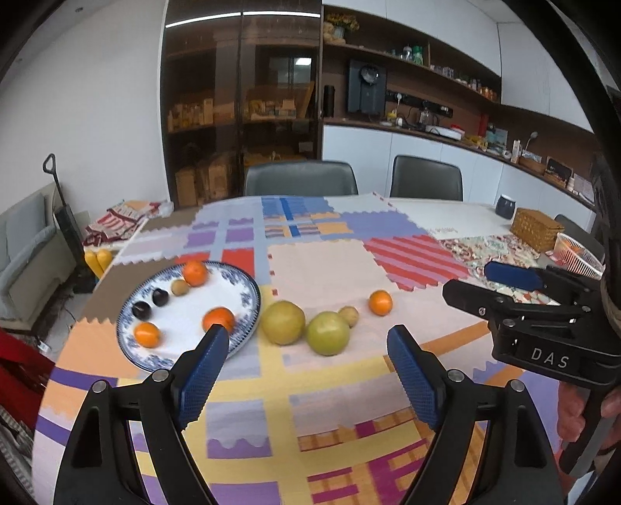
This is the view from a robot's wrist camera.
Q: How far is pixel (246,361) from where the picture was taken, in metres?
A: 0.245 m, roughly.
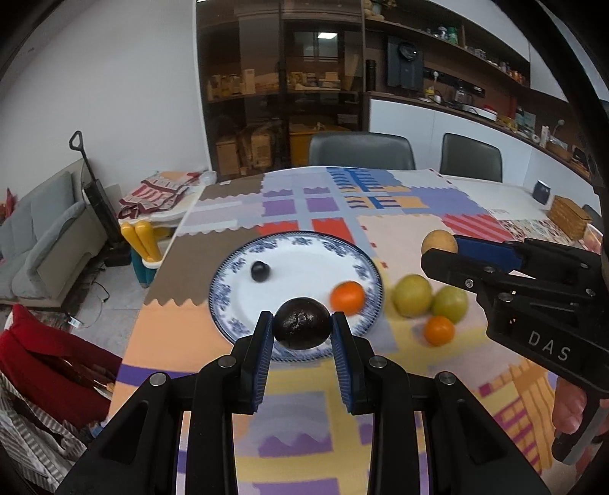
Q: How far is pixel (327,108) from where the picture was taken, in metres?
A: 1.170 m, roughly.
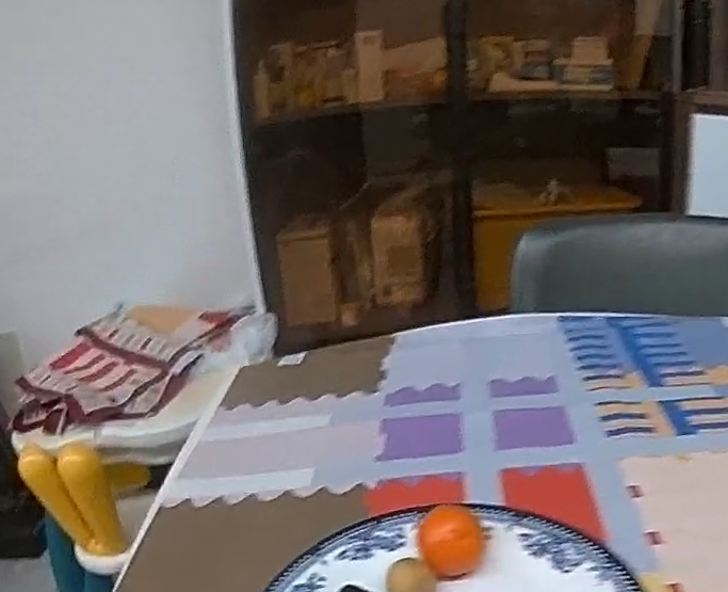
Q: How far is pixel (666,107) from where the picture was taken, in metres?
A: 1.165 m, roughly.
